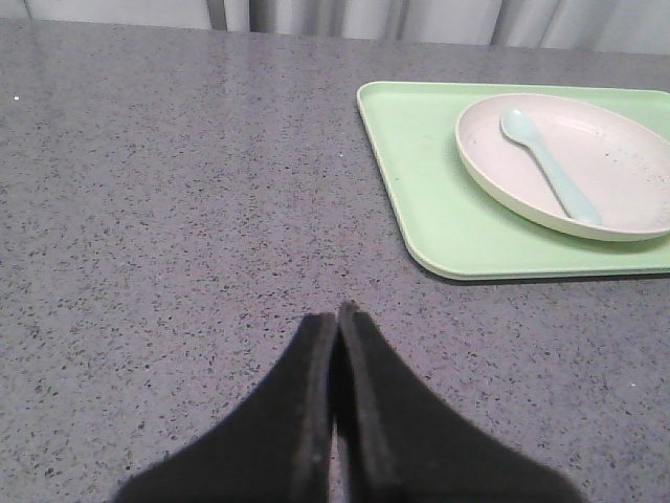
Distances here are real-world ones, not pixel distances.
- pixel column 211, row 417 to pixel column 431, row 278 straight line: 163 millimetres
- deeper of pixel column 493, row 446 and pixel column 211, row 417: Pixel column 211, row 417
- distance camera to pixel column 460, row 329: 312 millimetres
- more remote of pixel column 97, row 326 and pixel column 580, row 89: Pixel column 580, row 89
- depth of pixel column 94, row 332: 284 millimetres
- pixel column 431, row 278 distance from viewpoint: 341 millimetres
